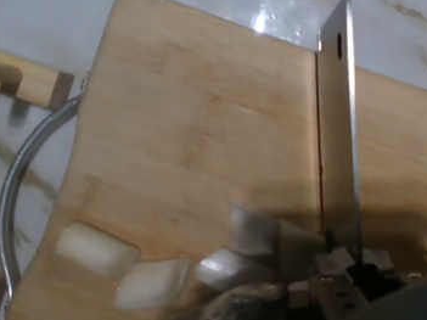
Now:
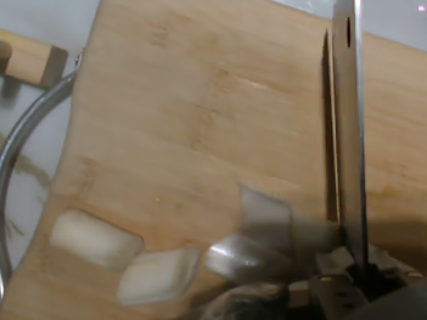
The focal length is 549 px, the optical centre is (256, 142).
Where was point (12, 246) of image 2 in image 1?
[20, 253]
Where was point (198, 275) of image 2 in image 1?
[189, 284]
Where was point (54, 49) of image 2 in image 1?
[61, 74]
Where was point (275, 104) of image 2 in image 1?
[263, 128]
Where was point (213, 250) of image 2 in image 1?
[204, 260]
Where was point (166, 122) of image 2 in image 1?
[162, 143]
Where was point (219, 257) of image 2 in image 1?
[209, 267]
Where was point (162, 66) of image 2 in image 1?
[160, 91]
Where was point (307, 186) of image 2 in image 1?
[291, 204]
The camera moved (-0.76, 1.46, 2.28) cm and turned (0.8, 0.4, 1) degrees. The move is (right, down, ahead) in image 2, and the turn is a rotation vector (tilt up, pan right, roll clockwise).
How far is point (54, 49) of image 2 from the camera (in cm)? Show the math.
Same point in image 1: (61, 74)
Lens distortion: small
With the camera's turn undone = (61, 74) rotated by (-0.8, -0.4, -1) degrees = (56, 85)
Parallax in y = 85 − 49 = 36 px
Pixels from centre = 85 − 142 = -57 px
Depth = (focal length × move down − pixels from centre × move ahead) ÷ parallax = (549 × 1.46 − (-57) × 2.28) ÷ 36 = (801.54 − (-129.96)) ÷ 36 = 931.5 ÷ 36 = 25.9 cm
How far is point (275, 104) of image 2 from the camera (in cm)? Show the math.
Same point in image 1: (263, 128)
Lens distortion: small
With the camera's turn undone = (263, 128) rotated by (-0.8, -0.4, -1) degrees = (259, 136)
Parallax in y = 136 − 104 = 32 px
Pixels from centre = 136 − 142 = -6 px
Depth = (focal length × move down − pixels from centre × move ahead) ÷ parallax = (549 × 1.46 − (-6) × 2.28) ÷ 32 = (801.54 − (-13.68)) ÷ 32 = 815.22 ÷ 32 = 25.5 cm
